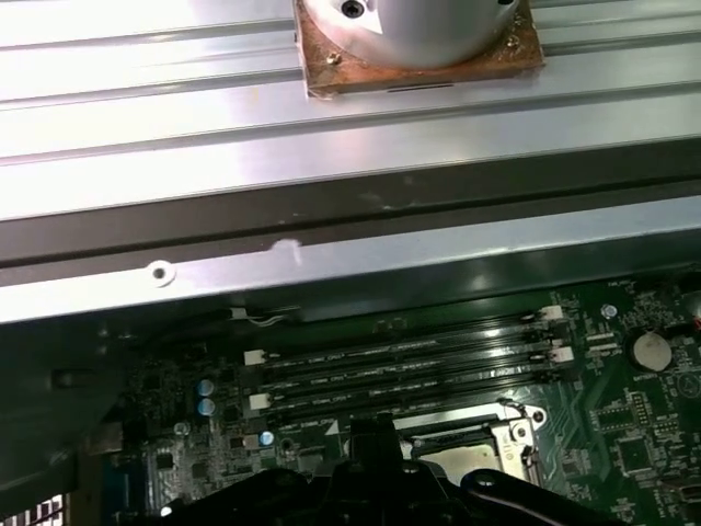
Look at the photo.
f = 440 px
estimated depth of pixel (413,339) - 223 mm.
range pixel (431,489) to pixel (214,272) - 74 mm.
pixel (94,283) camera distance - 77 mm.
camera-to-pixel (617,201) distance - 85 mm.
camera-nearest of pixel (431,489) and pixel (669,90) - Pixel (431,489).
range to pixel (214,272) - 79 mm.
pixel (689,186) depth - 86 mm.
